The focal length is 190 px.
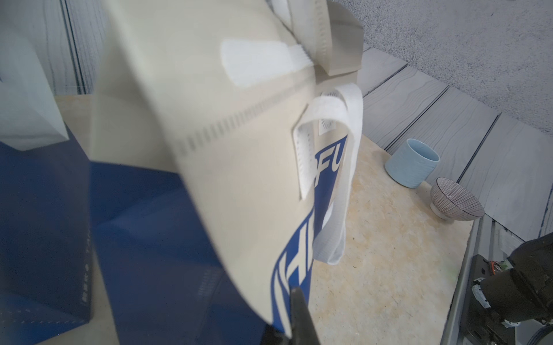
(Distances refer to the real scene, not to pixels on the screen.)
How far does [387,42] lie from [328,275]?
2.169 ft

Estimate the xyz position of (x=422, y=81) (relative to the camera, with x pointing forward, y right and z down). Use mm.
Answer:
(553, 394, -271)

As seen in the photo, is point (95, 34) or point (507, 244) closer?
point (95, 34)

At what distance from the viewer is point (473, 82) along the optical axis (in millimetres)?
493

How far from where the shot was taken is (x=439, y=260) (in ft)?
1.239

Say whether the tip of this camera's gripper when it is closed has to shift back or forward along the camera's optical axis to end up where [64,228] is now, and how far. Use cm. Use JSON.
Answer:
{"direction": "forward", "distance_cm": 8.4}

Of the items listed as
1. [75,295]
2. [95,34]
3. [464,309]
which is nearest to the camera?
[75,295]

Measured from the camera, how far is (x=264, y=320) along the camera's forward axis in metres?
0.062

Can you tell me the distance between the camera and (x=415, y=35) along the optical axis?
0.539m

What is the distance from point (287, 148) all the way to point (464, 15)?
0.693 meters

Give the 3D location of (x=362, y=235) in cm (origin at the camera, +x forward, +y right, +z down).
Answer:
(35.8, 14.5, 9.1)

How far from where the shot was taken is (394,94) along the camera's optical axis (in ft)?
1.979

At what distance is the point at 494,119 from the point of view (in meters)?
0.486

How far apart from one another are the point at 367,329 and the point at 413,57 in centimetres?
65.5

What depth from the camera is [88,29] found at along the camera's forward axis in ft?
1.130

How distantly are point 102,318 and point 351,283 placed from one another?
0.292m

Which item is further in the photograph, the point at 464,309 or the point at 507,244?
the point at 507,244

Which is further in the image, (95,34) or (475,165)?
(475,165)

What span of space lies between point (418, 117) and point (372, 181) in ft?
0.894

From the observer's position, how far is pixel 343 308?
261 millimetres

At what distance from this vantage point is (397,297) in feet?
0.978

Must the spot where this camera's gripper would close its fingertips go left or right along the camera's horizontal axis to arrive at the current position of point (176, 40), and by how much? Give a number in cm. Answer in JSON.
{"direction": "left", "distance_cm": 2.1}

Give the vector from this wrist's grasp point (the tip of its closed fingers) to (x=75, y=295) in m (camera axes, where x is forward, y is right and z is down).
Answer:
(0.073, -0.182, 0.041)

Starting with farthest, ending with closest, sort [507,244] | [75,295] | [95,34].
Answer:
1. [507,244]
2. [95,34]
3. [75,295]

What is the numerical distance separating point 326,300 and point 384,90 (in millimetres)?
615

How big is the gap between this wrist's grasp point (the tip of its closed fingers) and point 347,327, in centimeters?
21.0

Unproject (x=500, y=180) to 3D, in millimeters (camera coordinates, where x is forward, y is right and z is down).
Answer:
(504, 564, -7)
